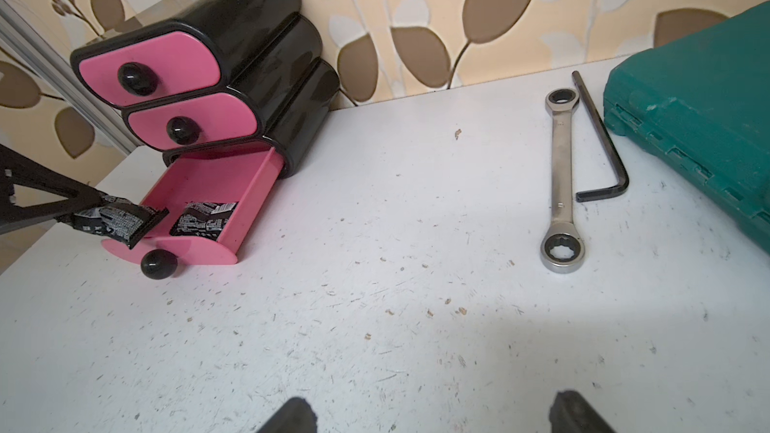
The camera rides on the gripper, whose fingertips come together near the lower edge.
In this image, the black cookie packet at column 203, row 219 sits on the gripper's left.
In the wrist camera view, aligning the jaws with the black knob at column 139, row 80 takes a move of 294 mm to the left and 69 mm up.
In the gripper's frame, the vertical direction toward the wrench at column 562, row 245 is down.
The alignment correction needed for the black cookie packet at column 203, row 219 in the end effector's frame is 263 mm to the left and 70 mm down.
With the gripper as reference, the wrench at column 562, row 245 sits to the right.
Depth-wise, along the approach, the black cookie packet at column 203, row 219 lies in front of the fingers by 282 mm.
